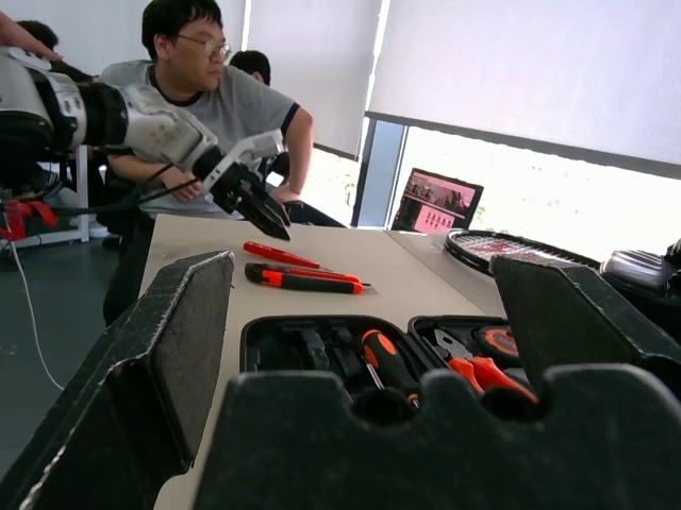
depth from camera for the point at <431, 323>
Answer in metres. Answer in JSON.
=> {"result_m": 0.394}
depth from camera for the point at <341, 349>
Answer in metres. Answer in JSON.
=> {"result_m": 0.338}
depth from camera for the point at <411, 345>
Answer in metres. Answer in JSON.
=> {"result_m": 0.351}
depth from camera for the point at <562, 83>
Answer in metres. Answer in JSON.
=> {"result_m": 0.750}
depth from camera for the point at <394, 41>
Answer in metres. Answer in JSON.
=> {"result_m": 1.111}
depth from camera for the point at <126, 324>
Answer in metres. Answer in JSON.
=> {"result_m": 0.064}
I want to know how far the point at <521, 343> is from the camera. Answer in metres. Answer in JSON.
=> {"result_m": 0.091}
